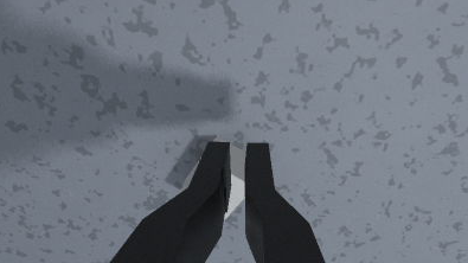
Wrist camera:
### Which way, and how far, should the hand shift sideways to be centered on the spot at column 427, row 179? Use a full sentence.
Taken left-right from the claw, the spot at column 427, row 179 is located 0.121 m to the right.

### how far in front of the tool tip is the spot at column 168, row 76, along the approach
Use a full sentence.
Depth-wise, along the approach, the spot at column 168, row 76 lies in front of the fingers by 0.063 m.

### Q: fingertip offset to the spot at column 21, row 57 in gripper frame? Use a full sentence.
To bring the fingertips to the spot at column 21, row 57, the gripper must move 0.128 m to the left, 0.028 m up and 0.065 m forward.

